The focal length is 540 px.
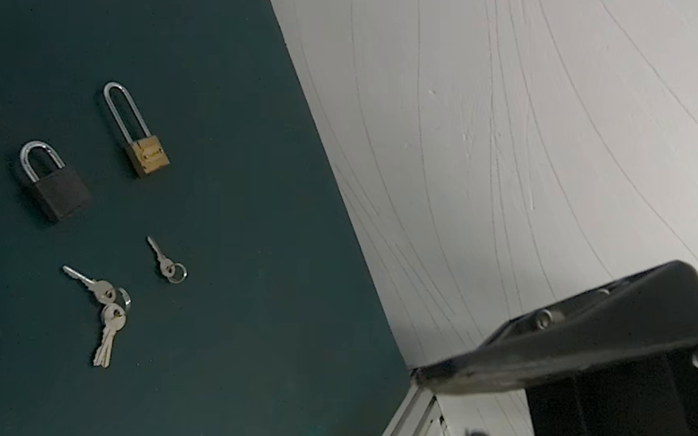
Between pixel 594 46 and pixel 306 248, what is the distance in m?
0.41

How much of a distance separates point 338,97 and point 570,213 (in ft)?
1.16

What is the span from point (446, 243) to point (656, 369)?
0.59m

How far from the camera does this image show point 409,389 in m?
0.73

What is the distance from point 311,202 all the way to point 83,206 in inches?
11.49

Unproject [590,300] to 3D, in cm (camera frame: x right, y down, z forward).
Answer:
(6.9, 2.2, 14.8)

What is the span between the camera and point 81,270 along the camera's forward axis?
1.283 feet

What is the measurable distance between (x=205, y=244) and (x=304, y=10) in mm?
406

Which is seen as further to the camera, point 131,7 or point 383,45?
point 383,45

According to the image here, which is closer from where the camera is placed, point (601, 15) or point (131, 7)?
point (131, 7)

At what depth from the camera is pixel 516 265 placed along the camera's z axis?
2.299 feet

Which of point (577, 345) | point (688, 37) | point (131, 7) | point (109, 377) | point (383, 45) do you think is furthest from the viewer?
point (383, 45)

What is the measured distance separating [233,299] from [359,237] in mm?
316

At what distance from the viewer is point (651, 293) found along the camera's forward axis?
0.465ft

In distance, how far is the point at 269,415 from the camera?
1.641ft

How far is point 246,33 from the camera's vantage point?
25.36 inches

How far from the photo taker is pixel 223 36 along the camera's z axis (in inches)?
23.78

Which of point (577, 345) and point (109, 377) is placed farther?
point (109, 377)

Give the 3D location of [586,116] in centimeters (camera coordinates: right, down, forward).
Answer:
(29.7, -11.9, 62.8)

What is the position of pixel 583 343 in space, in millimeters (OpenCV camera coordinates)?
(59, 29, 131)

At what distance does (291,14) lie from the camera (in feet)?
2.53

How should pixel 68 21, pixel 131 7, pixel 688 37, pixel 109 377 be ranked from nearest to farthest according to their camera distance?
pixel 109 377, pixel 68 21, pixel 131 7, pixel 688 37

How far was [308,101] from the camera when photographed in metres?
0.79
